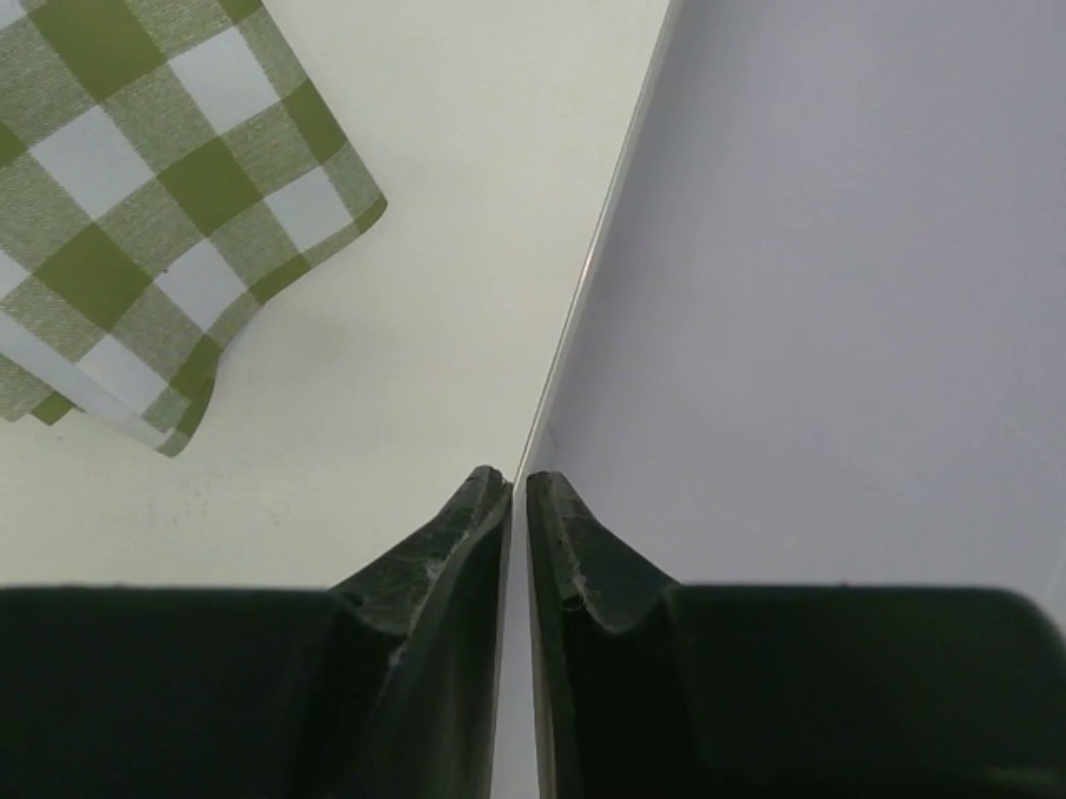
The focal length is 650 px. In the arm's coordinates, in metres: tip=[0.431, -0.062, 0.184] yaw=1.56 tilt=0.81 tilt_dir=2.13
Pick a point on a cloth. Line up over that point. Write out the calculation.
Cloth: at (184, 175)
Going straight down, the gripper lands at: (253, 309)
Offset right in the picture ~ -0.016 m
Offset up in the picture ~ 0.053 m
Picture right, in the arm's axes = (cos(yaw), sin(yaw)) = (cos(1.56), sin(1.56)) = (0.011, 1.000)
Picture up, in the arm's axes = (-sin(yaw), cos(yaw)) = (-1.000, 0.011)
Move = offset right * picture right + offset up * picture up = -0.016 * (0.011, 1.000) + 0.053 * (-1.000, 0.011) = (-0.053, -0.015) m
Target = tip + move = (0.431, -0.062) + (-0.053, -0.015) = (0.378, -0.077) m
Distance to move = sqrt((-0.053)**2 + (-0.015)**2) = 0.055 m
Lined up before moving (within 0.02 m)? 0.055 >= 0.02, so no
